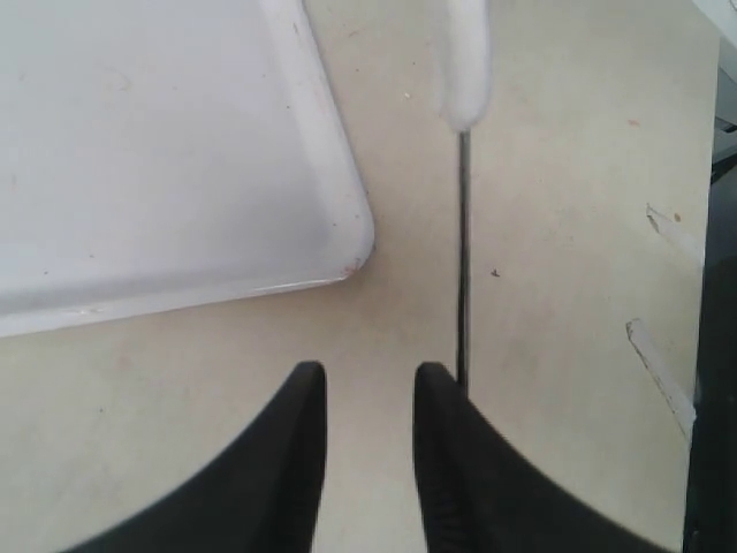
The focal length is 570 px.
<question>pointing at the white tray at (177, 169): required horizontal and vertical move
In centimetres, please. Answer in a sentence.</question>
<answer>8.0 centimetres left and 2.1 centimetres up should do it.</answer>
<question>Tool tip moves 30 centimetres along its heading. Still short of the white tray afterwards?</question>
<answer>no</answer>
